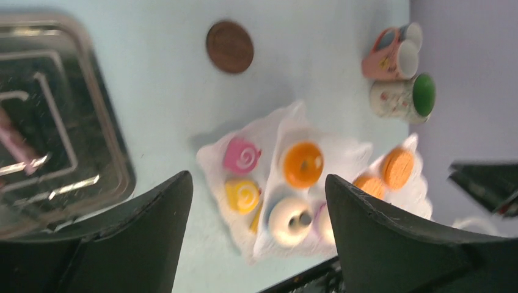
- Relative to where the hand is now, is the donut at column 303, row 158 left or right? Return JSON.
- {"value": "right"}
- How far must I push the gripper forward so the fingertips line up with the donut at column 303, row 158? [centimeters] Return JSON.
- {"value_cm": 13.3}
